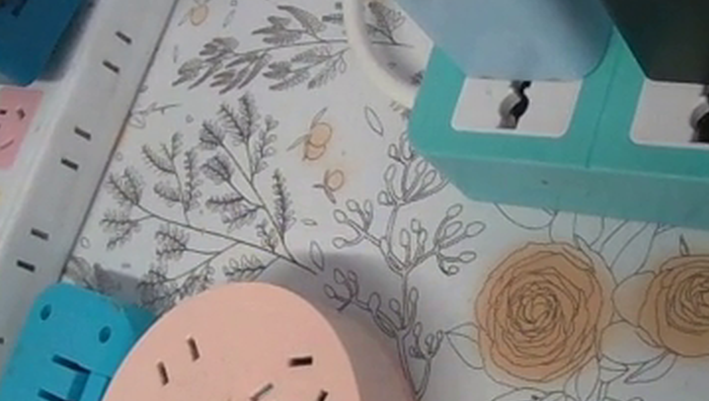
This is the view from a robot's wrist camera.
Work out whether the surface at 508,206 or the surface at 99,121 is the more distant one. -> the surface at 99,121
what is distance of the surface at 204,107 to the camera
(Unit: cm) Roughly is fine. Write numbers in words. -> thirty-three centimetres
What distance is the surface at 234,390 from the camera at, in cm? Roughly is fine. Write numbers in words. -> twenty-three centimetres
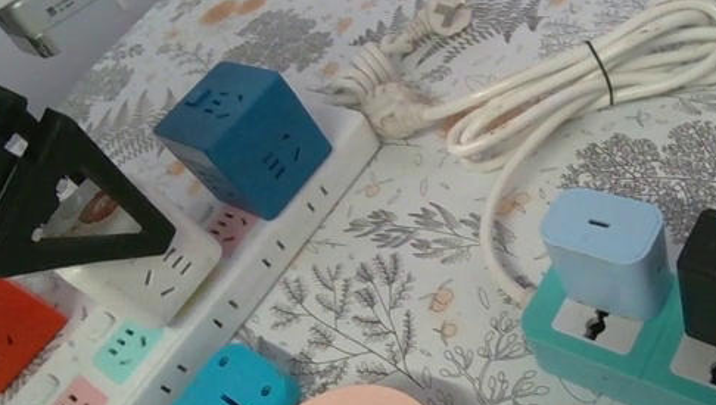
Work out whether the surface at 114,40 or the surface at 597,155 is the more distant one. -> the surface at 114,40
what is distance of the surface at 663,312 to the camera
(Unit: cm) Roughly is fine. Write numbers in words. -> twenty-three centimetres
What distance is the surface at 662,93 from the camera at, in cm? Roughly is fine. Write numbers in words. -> thirty-four centimetres
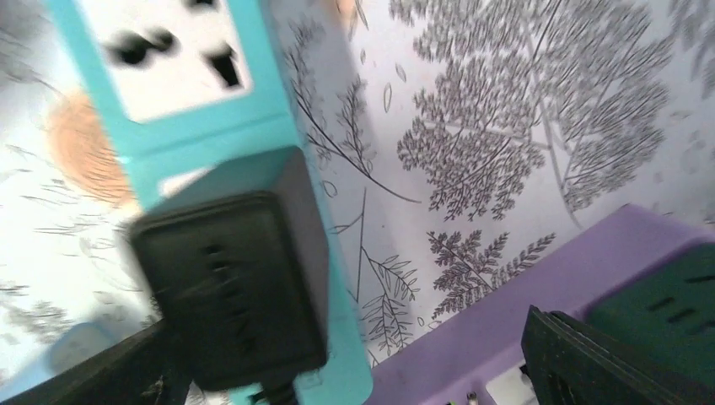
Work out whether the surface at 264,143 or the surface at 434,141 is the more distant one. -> the surface at 434,141
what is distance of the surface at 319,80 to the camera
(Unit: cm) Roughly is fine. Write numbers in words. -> thirteen centimetres
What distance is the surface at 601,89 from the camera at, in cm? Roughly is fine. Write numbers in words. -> fourteen centimetres
